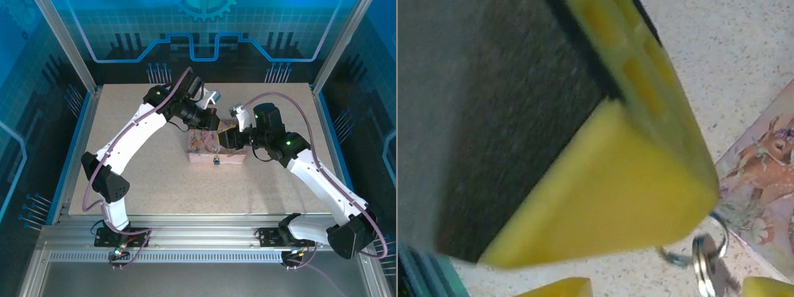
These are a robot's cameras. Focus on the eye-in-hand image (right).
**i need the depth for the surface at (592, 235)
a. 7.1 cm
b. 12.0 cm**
a

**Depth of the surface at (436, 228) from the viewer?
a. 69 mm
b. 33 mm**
a

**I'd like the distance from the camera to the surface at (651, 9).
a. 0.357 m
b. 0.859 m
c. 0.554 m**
c

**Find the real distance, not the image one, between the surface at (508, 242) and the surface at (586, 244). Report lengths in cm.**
1.2 cm

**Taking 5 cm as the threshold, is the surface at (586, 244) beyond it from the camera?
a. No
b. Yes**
b

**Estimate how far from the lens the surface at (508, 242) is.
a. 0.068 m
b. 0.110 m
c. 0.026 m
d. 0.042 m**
a

